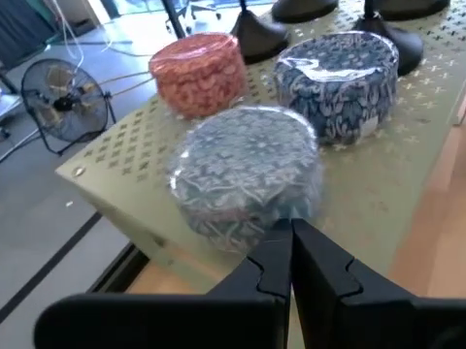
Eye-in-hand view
Which side of the image has the dark blue tin at pixel (340, 82) in it, left or right?
right
To slide the dark blue tin at pixel (340, 82) toward the centre of the photo, which side of it should you push on, left or right?
right
